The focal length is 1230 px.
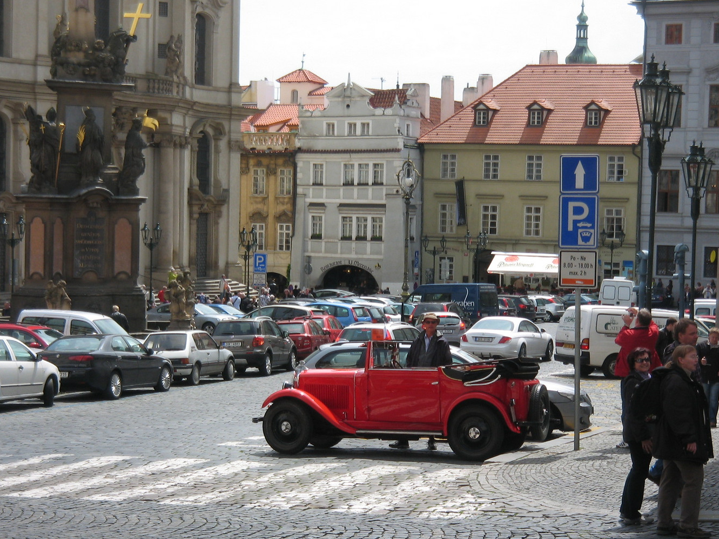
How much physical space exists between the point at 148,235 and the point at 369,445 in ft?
146

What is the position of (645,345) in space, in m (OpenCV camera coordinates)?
(3.86, 1.02, 16.70)

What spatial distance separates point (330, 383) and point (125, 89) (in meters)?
21.8

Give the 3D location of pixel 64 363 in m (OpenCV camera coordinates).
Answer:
(-5.88, 1.87, 24.54)

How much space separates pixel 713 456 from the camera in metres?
10.6

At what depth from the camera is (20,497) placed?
41.6 ft

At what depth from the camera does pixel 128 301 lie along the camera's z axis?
3432cm

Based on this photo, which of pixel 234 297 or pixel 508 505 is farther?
pixel 234 297

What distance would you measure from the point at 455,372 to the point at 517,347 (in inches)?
740

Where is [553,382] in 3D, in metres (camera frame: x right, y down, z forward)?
(3.13, 1.81, 19.91)

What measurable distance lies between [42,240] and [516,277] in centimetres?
4459

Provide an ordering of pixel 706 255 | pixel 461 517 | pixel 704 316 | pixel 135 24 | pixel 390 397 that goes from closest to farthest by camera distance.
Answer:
pixel 461 517 < pixel 390 397 < pixel 704 316 < pixel 135 24 < pixel 706 255

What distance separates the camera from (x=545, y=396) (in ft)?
53.4

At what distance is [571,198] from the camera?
15.8 metres

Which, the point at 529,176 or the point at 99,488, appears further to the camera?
the point at 529,176

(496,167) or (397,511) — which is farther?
(496,167)

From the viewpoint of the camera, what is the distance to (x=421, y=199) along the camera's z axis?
79705mm

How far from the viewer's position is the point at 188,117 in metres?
63.4

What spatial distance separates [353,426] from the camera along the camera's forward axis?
15916 millimetres

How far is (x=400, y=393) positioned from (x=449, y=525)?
4699 millimetres

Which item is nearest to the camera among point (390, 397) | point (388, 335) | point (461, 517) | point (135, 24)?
point (461, 517)

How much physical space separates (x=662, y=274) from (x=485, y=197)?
1442 cm

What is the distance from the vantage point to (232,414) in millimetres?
21790
